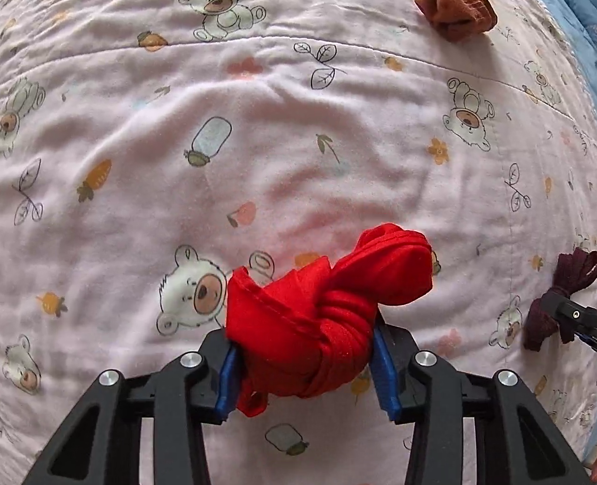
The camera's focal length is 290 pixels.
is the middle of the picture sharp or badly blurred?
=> it's fairly sharp, with the folds and prints easy to make out.
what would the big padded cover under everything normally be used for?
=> keeping warm in bed
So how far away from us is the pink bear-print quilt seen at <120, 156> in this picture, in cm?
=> 11.7 centimeters
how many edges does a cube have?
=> twelve
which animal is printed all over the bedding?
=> white bears
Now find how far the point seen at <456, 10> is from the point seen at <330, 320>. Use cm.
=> 22.9 centimeters
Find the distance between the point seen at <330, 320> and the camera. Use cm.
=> 8.8 centimeters
